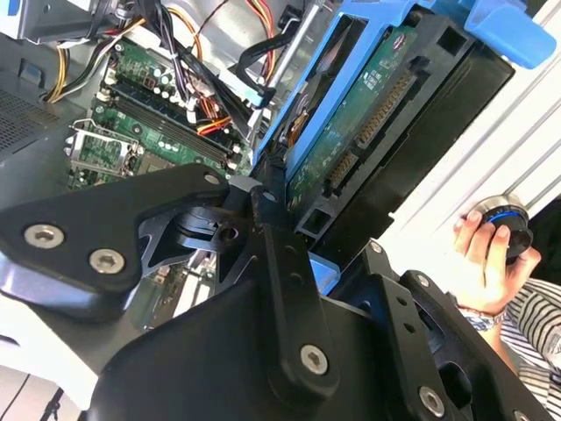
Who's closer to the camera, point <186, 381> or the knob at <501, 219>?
Point <186, 381>.
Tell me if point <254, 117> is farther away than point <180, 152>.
No.
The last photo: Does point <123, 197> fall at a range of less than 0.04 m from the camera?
No.
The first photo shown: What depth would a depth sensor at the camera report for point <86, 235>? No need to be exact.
Roughly 0.07 m.
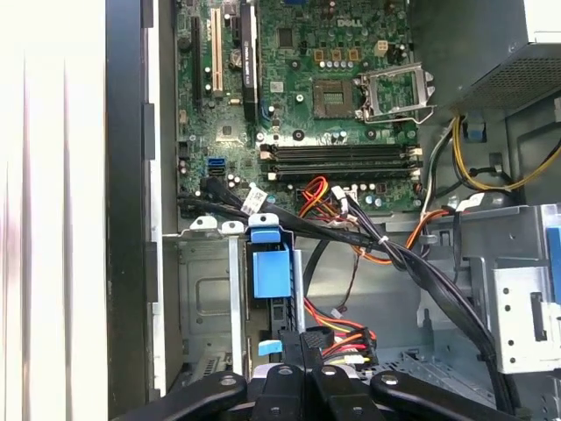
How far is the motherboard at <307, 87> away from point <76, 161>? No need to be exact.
Roughly 0.25 m.
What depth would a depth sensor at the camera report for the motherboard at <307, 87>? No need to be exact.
Roughly 0.36 m.
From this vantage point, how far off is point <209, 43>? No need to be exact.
Roughly 0.35 m.
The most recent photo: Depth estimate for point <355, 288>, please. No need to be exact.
Roughly 0.36 m.
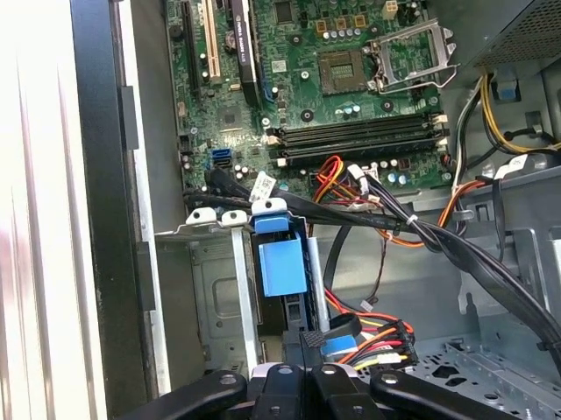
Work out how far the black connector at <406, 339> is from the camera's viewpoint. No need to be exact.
Roughly 0.19 m.
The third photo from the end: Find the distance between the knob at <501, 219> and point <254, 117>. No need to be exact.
Roughly 0.35 m.
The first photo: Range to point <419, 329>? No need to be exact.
Roughly 0.08 m.
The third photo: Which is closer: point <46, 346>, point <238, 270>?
Point <238, 270>.
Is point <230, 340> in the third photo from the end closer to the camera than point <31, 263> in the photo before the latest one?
Yes.
